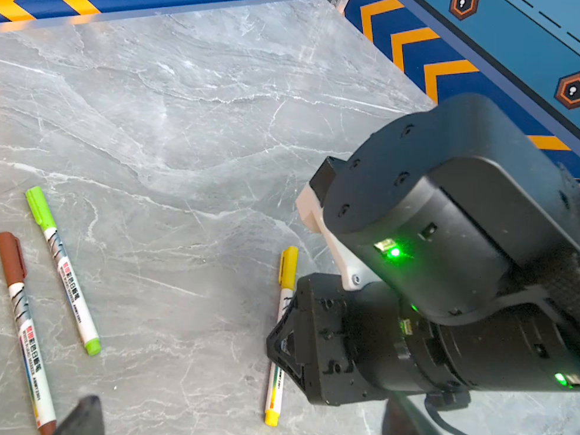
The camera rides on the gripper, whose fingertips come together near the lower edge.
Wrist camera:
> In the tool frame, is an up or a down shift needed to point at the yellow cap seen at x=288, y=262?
Down
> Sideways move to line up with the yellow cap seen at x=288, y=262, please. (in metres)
Right 0.04 m
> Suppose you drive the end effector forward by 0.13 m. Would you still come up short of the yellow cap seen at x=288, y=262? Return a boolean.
True
